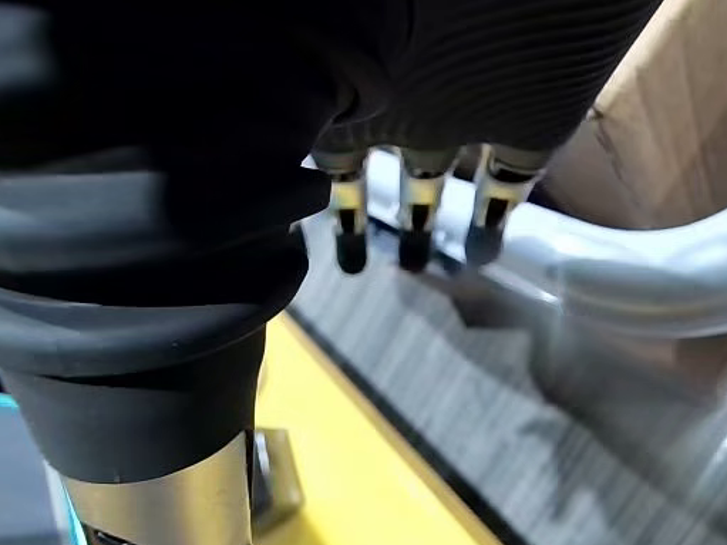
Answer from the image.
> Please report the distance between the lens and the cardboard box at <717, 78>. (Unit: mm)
Roughly 176mm
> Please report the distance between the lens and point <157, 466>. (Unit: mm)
Roughly 62mm
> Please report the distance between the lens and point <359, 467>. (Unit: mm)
Roughly 478mm
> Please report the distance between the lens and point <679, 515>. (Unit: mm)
Roughly 441mm
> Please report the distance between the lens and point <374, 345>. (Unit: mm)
Roughly 754mm
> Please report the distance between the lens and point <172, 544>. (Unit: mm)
Roughly 69mm
